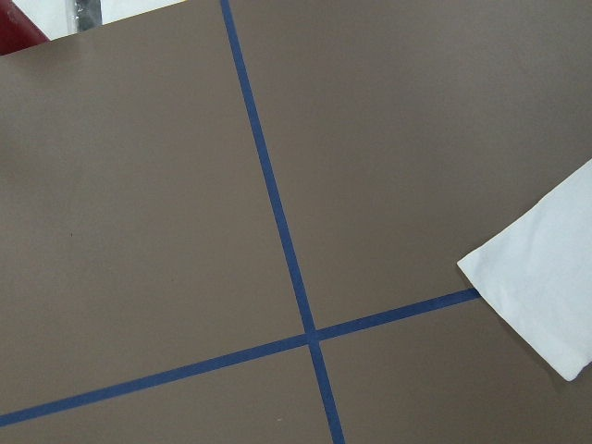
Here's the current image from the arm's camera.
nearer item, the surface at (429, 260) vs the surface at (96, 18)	The surface at (429, 260)
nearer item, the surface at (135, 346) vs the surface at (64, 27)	The surface at (135, 346)
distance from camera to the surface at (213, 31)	18.9 in
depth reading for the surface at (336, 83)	17.7 in
